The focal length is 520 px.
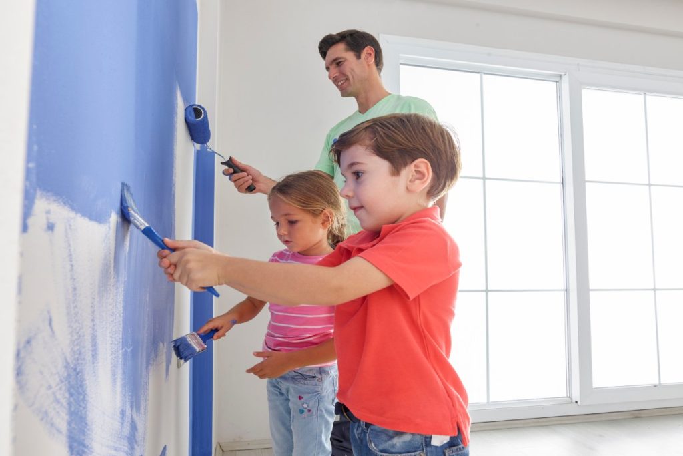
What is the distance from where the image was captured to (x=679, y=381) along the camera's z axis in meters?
2.83

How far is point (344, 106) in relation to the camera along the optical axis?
7.68 ft

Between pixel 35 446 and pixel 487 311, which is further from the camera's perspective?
pixel 487 311

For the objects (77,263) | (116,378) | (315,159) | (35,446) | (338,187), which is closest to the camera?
(35,446)

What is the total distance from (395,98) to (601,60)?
5.73ft

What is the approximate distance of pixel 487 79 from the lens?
266 centimetres

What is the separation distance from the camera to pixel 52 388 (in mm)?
304

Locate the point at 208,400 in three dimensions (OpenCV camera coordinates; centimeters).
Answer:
(-37, 49, 148)

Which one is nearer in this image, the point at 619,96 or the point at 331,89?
the point at 331,89

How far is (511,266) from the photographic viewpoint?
265 centimetres

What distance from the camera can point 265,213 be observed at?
2.22m

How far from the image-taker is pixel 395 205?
0.89m

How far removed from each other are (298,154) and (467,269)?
1.02 meters

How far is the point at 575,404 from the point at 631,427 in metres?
0.26

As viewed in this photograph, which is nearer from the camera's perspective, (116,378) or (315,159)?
(116,378)

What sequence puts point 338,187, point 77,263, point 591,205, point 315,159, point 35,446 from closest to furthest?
point 35,446
point 77,263
point 338,187
point 315,159
point 591,205

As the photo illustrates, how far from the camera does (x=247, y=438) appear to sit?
2121 mm

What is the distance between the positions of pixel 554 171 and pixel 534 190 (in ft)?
0.51

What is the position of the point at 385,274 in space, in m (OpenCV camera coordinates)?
(0.07, 0.07, 0.78)

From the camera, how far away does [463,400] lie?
862mm

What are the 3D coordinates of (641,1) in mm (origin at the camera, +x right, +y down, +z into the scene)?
(1559, -1173, 2723)

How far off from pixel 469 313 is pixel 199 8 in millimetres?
1819

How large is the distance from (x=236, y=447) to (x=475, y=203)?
157 centimetres
